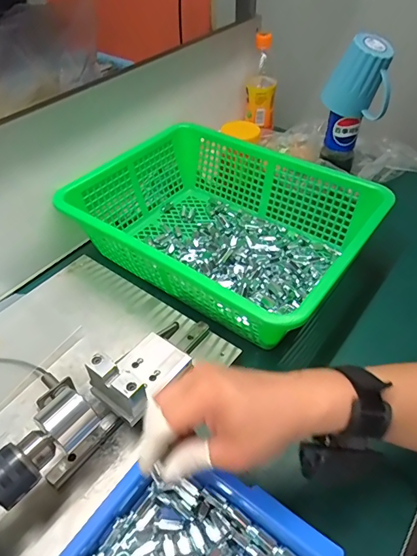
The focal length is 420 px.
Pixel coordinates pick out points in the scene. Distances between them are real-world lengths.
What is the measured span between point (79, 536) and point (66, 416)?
0.11m

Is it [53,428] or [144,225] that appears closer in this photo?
[53,428]

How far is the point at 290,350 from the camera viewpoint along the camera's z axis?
0.54 meters

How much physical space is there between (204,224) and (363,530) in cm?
48.4

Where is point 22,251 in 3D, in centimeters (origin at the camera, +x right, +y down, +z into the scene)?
(-30.1, -4.3, 67.8)

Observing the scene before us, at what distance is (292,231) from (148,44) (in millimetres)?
1185

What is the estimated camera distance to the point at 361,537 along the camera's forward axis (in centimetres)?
43.1

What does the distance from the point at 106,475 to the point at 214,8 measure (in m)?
1.51

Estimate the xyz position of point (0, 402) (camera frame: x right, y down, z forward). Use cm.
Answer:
(-23.0, 13.8, 46.4)

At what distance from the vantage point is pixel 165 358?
18.06 inches

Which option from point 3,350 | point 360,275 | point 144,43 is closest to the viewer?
point 3,350

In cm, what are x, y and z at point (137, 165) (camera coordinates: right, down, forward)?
(-11.7, -18.6, 69.2)

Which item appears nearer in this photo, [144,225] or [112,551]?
[112,551]

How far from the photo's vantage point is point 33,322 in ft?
1.77

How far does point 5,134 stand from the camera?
0.88 metres

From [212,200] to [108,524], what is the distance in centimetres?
53.7

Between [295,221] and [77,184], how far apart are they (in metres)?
0.35

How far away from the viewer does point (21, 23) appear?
1.806 feet

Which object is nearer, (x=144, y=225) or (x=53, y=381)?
(x=53, y=381)

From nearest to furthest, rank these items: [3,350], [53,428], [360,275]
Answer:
[53,428] < [3,350] < [360,275]

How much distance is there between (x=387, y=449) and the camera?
37.8 centimetres

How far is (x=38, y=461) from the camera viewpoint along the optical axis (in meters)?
0.34

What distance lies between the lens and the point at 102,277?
1.985ft
